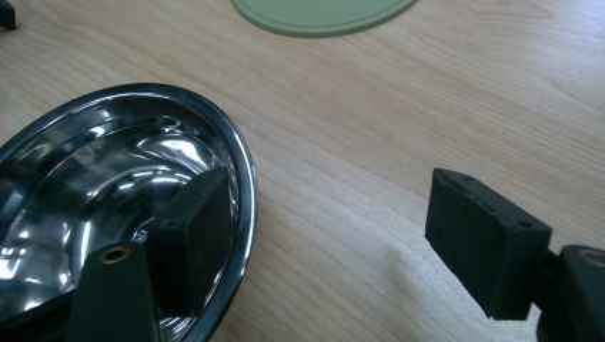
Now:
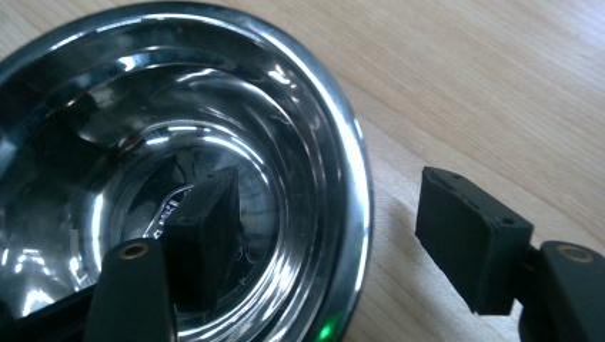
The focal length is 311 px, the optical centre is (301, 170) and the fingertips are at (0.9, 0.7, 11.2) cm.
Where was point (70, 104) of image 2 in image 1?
[60, 164]
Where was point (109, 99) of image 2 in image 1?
[90, 157]
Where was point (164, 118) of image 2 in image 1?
[134, 168]
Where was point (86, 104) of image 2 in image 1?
[71, 163]
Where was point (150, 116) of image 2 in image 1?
[123, 167]
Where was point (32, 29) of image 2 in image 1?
[36, 111]
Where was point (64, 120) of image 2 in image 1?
[56, 176]
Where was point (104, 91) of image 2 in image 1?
[87, 152]
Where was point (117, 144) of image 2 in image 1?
[97, 190]
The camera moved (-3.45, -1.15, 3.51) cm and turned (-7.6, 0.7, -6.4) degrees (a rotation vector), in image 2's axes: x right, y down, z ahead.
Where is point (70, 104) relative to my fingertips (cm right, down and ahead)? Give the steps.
Match in image 1: (60, 164)
Lens distortion: small
Corrected for the turn = (60, 164) rotated by (7.6, -0.7, 6.4) degrees = (54, 94)
Shift in x = 54 - 70 = -16 px
Pixels from centre = 54 - 301 = -247 px
Depth = (focal length · move right - pixels from centre · move ahead) / shift = (311 · (-3.45) - (-247) · 3.51) / (-16) = (-1072.95 - (-866.97)) / (-16) = -205.98 / (-16) = 12.9 cm
Right of the camera = (x - centre x) · depth / focal length = (70 - 301) · 12.9 / 311 = -9.6 cm
Down from the camera = (y - centre y) · depth / focal length = (104 - 170) · 12.9 / 311 = -2.7 cm
Offset = (right, down, depth) - fingertips = (-9.6, -2.7, 12.9) - (0.9, 0.7, 11.2) = (-10.5, -3.4, 1.7) cm
Between the fingers? no
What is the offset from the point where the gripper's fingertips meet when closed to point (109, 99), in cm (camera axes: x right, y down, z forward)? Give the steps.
Match in image 1: (90, 157)
Lens distortion: small
Corrected for the turn = (90, 157) rotated by (7.6, -0.7, 6.4) degrees = (85, 90)
Shift in x = 85 - 109 = -24 px
Pixels from centre = 85 - 301 = -216 px
Depth = (focal length · move right - pixels from centre · move ahead) / shift = (311 · (-3.45) - (-216) · 3.51) / (-24) = (-1072.95 - (-758.16)) / (-24) = -314.79 / (-24) = 13.1 cm
Right of the camera = (x - centre x) · depth / focal length = (109 - 301) · 13.1 / 311 = -8.1 cm
Down from the camera = (y - centre y) · depth / focal length = (99 - 170) · 13.1 / 311 = -3.0 cm
Offset = (right, down, depth) - fingertips = (-8.1, -3.0, 13.1) - (0.9, 0.7, 11.2) = (-9.0, -3.7, 1.9) cm
Between the fingers? no
